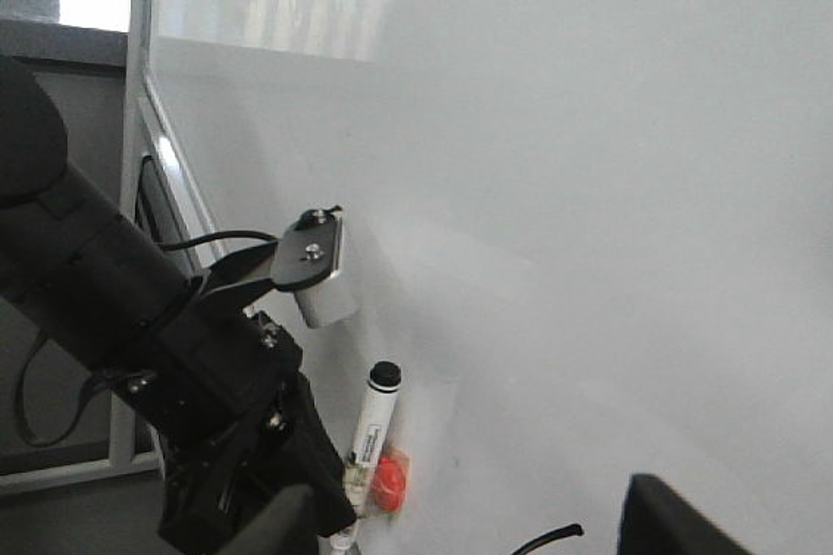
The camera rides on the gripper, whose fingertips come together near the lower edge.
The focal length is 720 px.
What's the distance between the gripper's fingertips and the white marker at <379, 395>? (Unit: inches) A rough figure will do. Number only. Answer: 9
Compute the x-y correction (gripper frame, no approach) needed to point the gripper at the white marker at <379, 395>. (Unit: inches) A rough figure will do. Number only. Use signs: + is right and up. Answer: -2, -3
